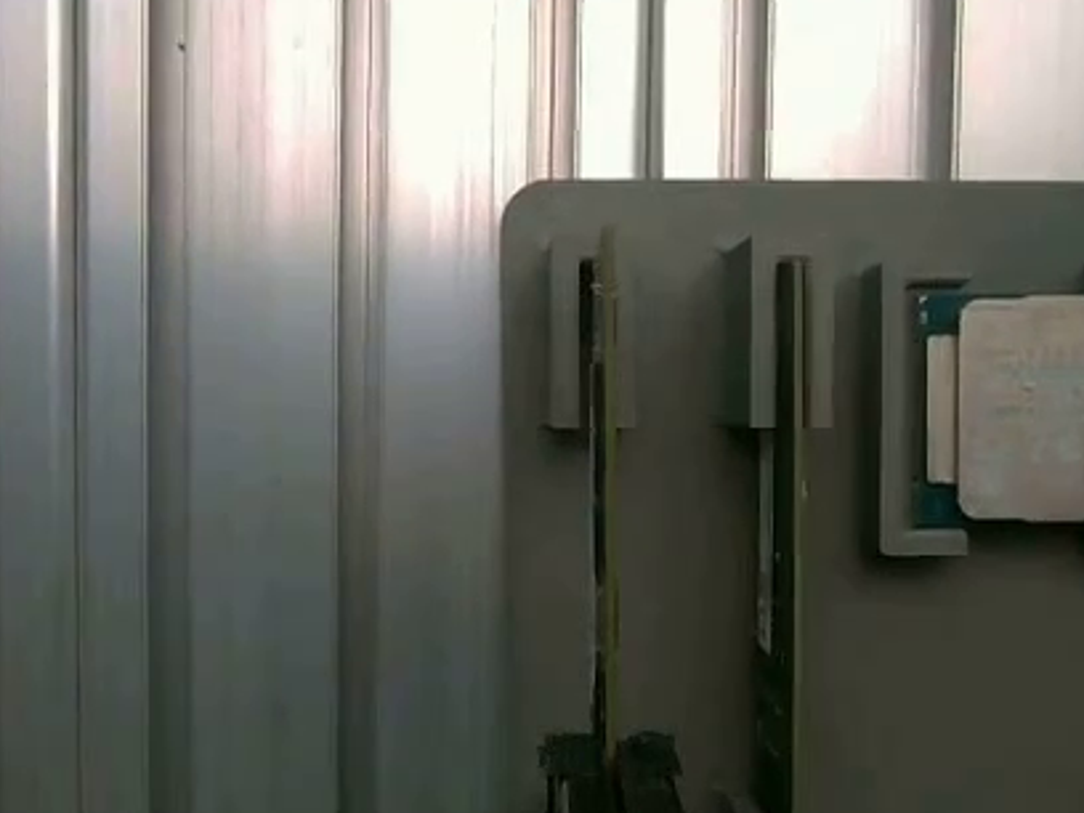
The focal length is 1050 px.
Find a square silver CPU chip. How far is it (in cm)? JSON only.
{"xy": [1050, 407], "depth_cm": 19.9}
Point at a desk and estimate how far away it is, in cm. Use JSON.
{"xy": [83, 452], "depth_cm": 21.8}
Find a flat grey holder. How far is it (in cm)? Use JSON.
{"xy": [960, 694], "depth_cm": 21.5}
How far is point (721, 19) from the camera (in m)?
0.218
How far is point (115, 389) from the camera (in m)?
0.217
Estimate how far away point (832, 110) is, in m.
0.219
